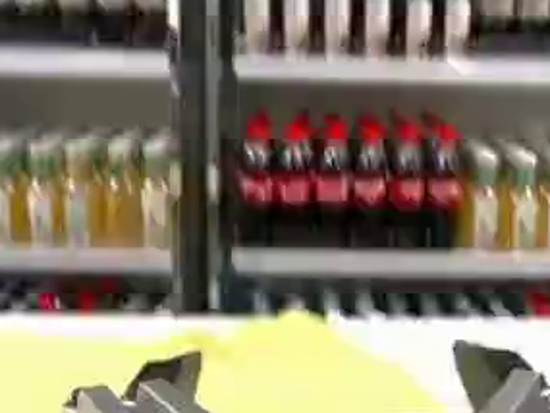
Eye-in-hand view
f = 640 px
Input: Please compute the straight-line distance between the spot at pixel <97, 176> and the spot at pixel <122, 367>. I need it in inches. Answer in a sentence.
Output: My estimate is 27.4 inches.
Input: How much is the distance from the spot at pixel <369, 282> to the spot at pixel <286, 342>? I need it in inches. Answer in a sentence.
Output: The distance is about 29.7 inches.
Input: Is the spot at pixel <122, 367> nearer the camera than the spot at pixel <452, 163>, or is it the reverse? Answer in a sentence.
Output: The spot at pixel <122, 367> is nearer.
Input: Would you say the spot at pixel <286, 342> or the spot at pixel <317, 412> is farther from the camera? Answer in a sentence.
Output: The more distant is the spot at pixel <286, 342>.
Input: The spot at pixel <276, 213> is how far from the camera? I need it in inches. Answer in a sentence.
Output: The depth is 47.6 inches.
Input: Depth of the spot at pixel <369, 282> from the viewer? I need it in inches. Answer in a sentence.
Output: I'd say 54.3 inches.
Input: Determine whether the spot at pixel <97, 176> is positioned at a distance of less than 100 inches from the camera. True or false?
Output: true
